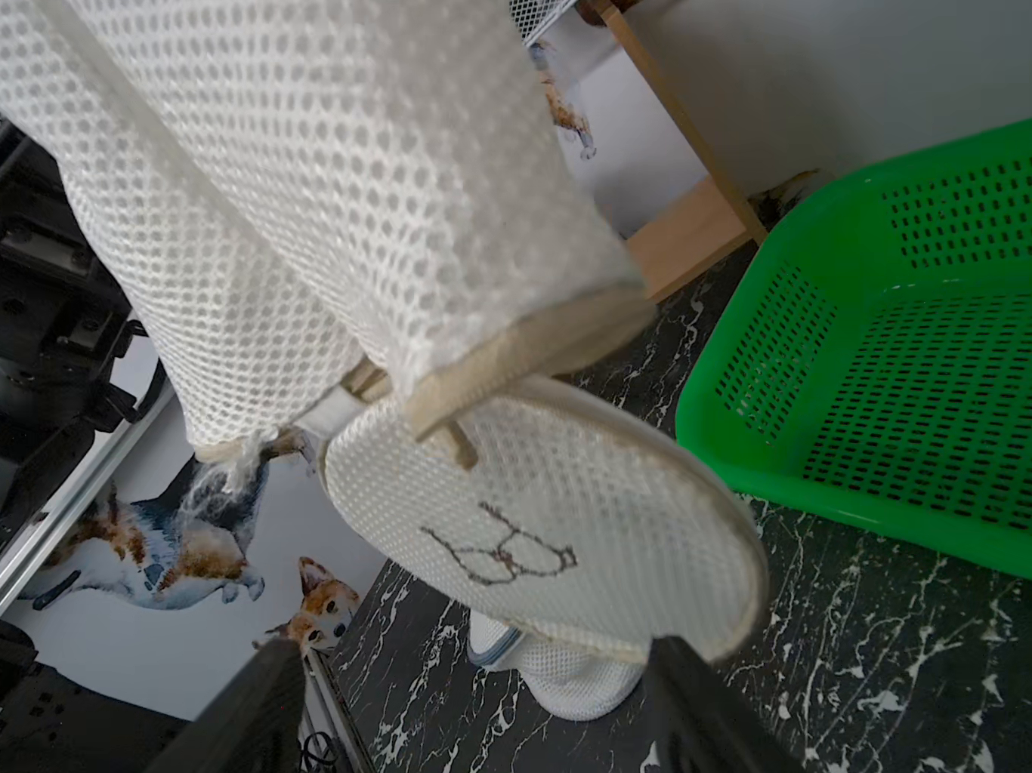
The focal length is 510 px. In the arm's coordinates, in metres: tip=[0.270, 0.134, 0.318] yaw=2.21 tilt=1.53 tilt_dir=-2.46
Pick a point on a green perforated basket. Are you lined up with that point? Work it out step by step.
Green perforated basket: at (989, 352)
Going straight down, the gripper lands: below the image
Offset right in the image ≈ 0.198 m
Offset up in the image ≈ 0.250 m
Image right, in the arm's axes = (cos(yaw), sin(yaw)) = (cos(2.21), sin(2.21)) = (-0.597, 0.803)
Image up, in the arm's axes = (-sin(yaw), cos(yaw)) = (-0.803, -0.597)
Move = offset right × image right + offset up × image up = 0.198 × (-0.597, 0.803) + 0.250 × (-0.803, -0.597) = (-0.319, 0.010) m
Goal = tip + move = (0.270, 0.134) + (-0.319, 0.010) = (-0.049, 0.144) m
Length of the move = √((-0.319)² + 0.010²) = 0.319 m
Lined up (within 0.02 m)? 0.319 ≥ 0.02, so no
